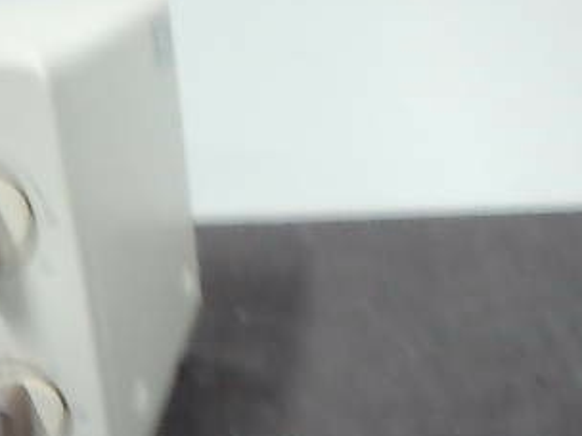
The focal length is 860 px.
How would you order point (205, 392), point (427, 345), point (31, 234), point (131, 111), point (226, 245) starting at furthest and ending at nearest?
point (226, 245) > point (427, 345) > point (205, 392) > point (131, 111) > point (31, 234)

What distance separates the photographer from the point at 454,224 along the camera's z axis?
716 mm

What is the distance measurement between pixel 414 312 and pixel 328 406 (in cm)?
12.7

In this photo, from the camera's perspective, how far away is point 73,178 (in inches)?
11.34

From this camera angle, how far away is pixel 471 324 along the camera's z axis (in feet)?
1.764

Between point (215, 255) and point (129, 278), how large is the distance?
0.322 m

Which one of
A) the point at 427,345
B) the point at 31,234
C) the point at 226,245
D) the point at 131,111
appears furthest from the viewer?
the point at 226,245

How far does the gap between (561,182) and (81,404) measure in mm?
525

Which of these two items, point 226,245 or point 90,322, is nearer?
point 90,322

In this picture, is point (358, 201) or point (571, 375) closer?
point (571, 375)

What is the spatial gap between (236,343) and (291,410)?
0.088 m

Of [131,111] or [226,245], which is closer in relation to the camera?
[131,111]

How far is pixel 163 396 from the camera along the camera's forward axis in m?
0.397

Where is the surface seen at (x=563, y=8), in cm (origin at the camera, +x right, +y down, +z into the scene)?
(20.8, -16.0, 67.9)

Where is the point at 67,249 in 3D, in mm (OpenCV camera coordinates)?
(-75, 11, 289)

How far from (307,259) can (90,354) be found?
1.191 feet

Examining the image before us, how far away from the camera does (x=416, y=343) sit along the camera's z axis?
51.5cm

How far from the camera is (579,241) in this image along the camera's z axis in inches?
26.13

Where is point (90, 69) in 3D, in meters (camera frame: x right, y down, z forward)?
(-0.073, -0.054, 0.314)

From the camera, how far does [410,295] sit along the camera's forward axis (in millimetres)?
583

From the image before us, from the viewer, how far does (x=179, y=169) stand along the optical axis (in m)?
0.460

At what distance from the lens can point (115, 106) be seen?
13.56 inches

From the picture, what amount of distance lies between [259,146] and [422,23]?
0.162 metres
